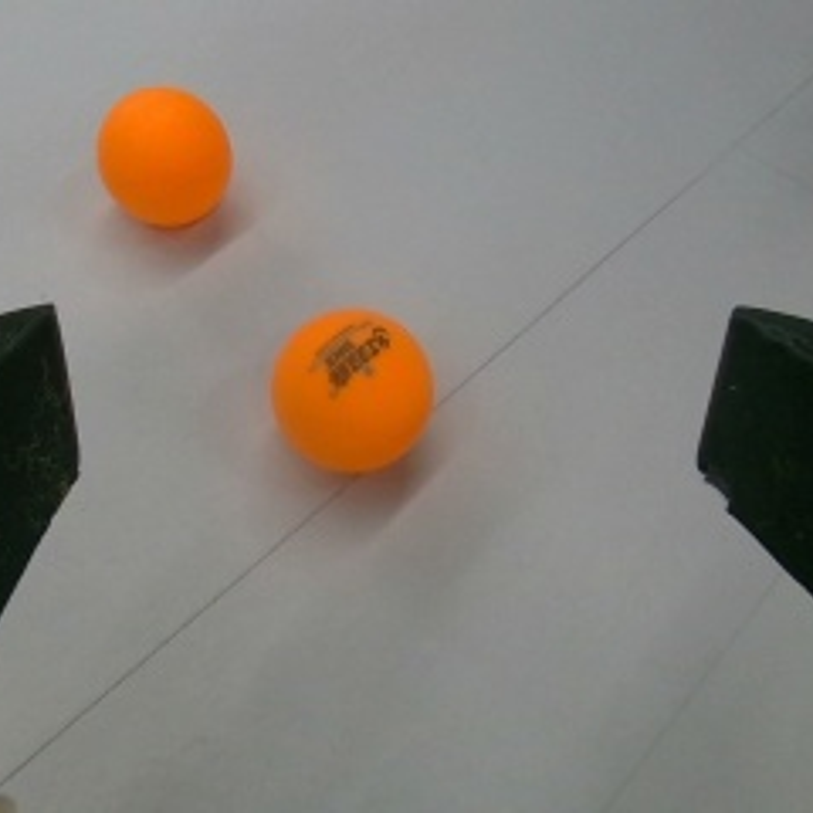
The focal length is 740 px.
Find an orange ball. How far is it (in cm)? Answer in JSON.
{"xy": [164, 147], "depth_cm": 20.8}
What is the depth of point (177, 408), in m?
0.201
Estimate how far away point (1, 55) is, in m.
0.280
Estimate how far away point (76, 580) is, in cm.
17.6
